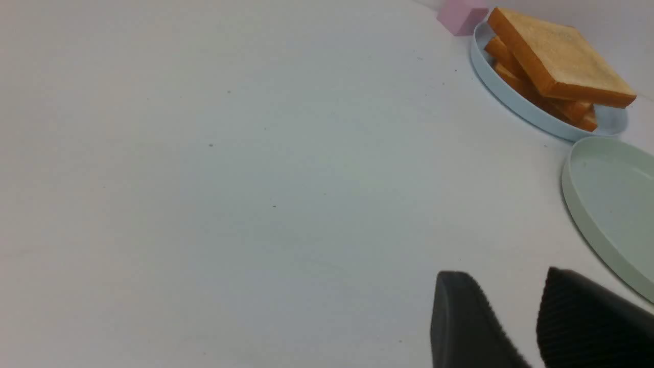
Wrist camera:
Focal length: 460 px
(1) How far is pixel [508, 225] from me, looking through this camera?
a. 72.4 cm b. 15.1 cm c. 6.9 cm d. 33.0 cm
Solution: d
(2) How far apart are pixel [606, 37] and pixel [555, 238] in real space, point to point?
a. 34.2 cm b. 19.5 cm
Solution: a
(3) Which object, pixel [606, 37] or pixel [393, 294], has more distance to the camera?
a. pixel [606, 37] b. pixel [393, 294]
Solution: a
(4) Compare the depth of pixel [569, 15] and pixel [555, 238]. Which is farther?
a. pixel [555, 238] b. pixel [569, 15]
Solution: b
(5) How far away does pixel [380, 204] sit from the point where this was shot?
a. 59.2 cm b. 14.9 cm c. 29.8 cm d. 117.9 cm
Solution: c
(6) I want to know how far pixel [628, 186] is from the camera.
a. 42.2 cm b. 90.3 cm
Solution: a
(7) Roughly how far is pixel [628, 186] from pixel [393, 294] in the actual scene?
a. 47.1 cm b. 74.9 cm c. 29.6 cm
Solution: c
